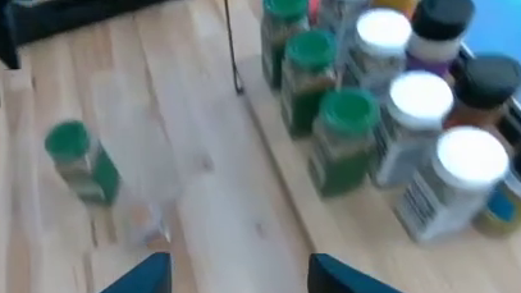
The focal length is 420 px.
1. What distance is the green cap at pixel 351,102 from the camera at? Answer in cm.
32.3 cm
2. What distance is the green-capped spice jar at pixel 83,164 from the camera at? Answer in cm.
41.7 cm
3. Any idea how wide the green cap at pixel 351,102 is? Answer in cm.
4.1 cm
